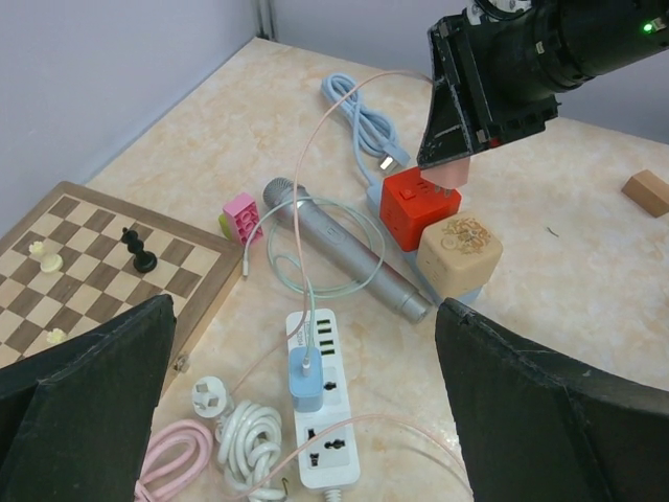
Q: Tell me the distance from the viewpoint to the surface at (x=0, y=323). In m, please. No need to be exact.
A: About 0.45 meters
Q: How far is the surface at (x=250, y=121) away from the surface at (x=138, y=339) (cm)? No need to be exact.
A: About 60 centimeters
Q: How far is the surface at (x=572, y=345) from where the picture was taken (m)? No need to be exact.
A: About 0.45 meters
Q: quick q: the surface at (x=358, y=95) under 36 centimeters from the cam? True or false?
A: False
